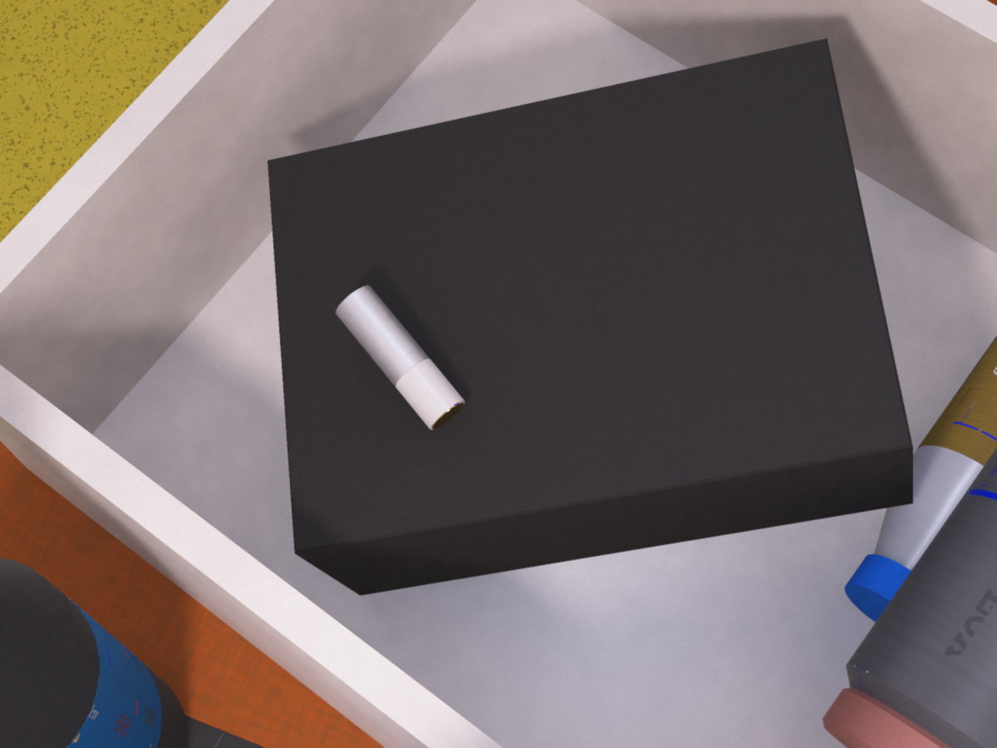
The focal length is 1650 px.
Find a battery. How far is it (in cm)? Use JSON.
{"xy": [400, 357], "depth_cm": 52.4}
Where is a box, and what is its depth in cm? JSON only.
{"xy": [589, 327], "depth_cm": 53.2}
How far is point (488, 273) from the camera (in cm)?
54.7
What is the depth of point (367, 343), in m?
0.528
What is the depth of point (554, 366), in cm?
53.1
